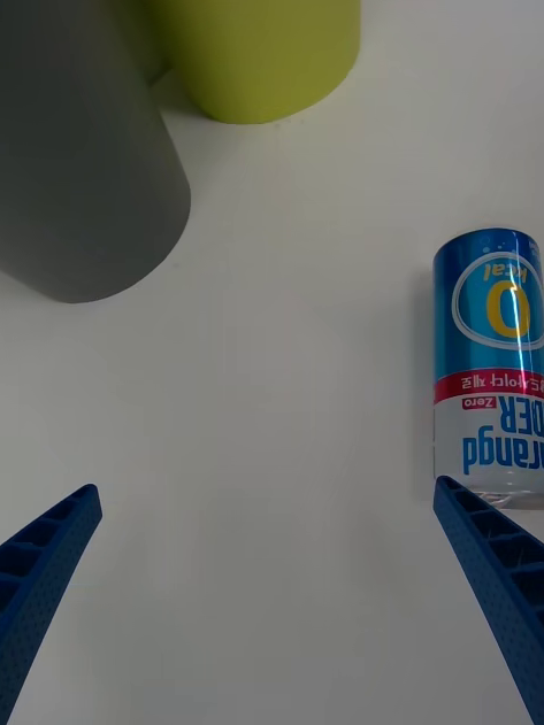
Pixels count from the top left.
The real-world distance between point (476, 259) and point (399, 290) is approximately 6 centimetres.
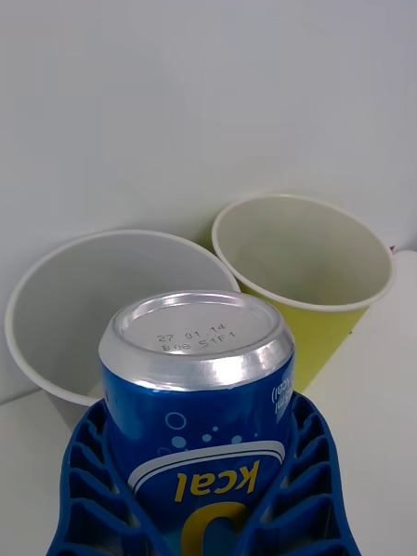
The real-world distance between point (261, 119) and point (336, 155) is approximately 16 centimetres.
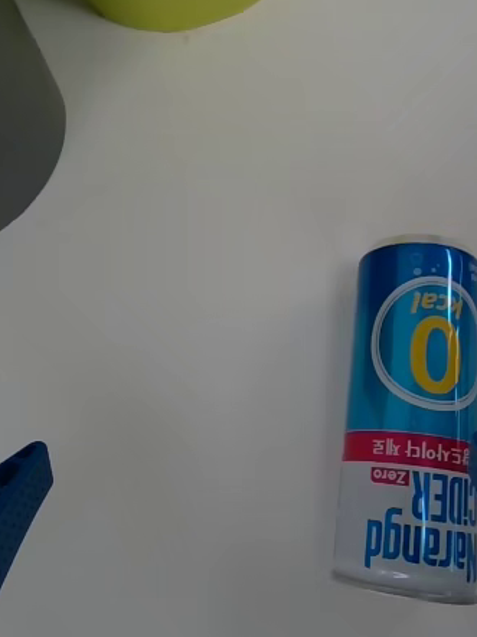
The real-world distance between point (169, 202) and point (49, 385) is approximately 11 centimetres.
